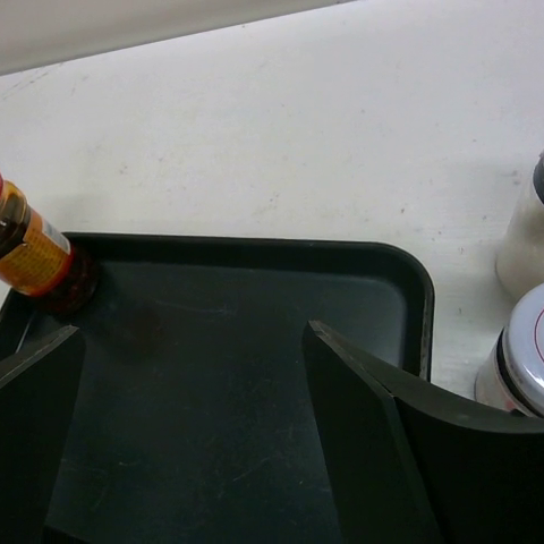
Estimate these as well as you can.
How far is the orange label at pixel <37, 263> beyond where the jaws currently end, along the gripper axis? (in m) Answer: 0.143
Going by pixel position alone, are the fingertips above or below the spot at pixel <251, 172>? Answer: below
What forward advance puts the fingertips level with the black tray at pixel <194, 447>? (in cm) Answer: 2.3
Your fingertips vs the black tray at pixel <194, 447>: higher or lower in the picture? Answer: higher
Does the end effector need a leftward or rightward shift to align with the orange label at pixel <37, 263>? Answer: left
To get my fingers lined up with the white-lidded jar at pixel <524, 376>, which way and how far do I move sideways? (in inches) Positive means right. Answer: 5.1
